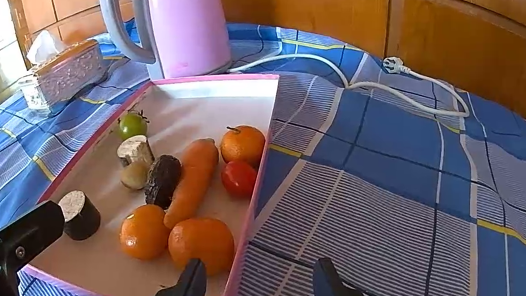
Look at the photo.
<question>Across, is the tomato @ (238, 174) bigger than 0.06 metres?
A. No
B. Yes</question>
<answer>A</answer>
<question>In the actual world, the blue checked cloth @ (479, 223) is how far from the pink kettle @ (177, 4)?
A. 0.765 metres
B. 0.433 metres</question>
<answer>B</answer>
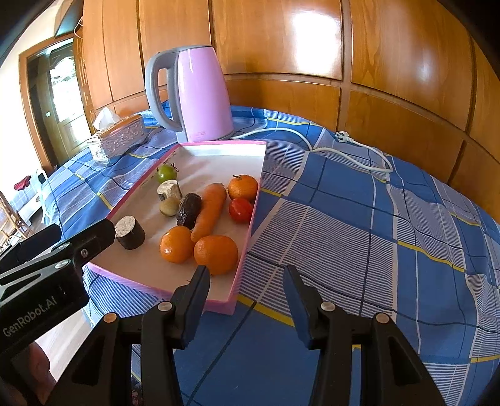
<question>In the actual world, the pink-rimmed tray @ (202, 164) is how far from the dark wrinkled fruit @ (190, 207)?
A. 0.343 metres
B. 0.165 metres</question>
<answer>B</answer>
